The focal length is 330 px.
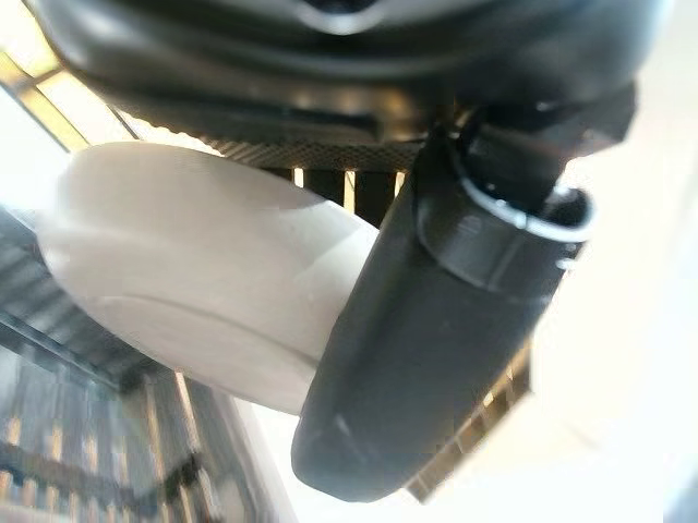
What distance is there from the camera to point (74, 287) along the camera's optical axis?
3.46 inches

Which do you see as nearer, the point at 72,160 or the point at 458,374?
the point at 458,374

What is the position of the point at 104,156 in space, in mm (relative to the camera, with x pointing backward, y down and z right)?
(-86, -30, -67)

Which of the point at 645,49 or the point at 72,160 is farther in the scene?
the point at 72,160

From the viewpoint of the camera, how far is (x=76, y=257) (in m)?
0.085

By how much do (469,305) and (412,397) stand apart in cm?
2.3

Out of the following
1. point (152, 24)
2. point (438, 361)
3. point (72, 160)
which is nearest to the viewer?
point (152, 24)

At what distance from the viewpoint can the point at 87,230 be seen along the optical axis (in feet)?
0.267

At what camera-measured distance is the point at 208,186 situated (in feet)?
0.261

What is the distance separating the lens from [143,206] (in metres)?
0.079

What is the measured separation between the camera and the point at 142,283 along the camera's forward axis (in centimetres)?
7.8

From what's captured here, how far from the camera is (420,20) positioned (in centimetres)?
3.8

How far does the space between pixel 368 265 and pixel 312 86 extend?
0.030 meters

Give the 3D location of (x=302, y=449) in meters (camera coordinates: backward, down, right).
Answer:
(-0.081, 0.043, -0.015)

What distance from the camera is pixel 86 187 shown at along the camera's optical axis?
0.276 ft

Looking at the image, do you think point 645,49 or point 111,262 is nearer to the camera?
point 645,49

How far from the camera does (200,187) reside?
0.261 ft

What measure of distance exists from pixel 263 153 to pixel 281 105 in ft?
0.101

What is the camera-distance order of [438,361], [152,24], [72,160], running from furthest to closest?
[72,160] > [438,361] > [152,24]

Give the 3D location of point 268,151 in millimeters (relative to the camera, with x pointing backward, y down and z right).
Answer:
(-75, -28, -22)

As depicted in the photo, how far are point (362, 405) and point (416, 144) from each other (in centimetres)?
5.4

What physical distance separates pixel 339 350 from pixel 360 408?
1.3 cm
